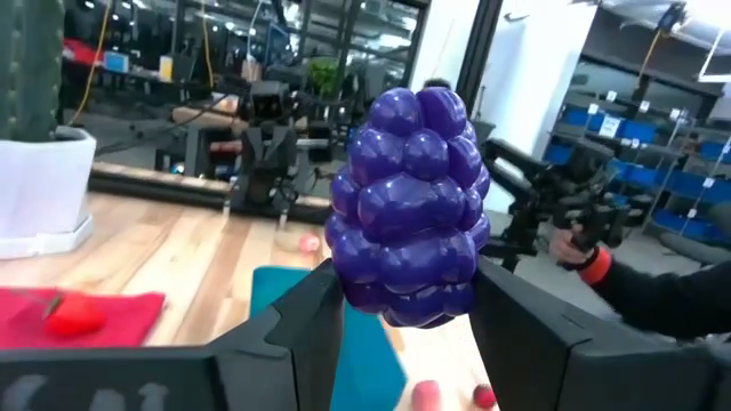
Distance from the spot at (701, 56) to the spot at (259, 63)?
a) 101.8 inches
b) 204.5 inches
b
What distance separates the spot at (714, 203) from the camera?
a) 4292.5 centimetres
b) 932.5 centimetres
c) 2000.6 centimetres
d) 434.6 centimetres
d
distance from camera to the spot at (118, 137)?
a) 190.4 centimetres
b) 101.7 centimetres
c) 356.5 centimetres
c
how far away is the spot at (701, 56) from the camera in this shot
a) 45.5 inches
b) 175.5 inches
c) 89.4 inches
b
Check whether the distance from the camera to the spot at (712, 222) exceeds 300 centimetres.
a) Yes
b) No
a
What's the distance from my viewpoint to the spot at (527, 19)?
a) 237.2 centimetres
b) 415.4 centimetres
b
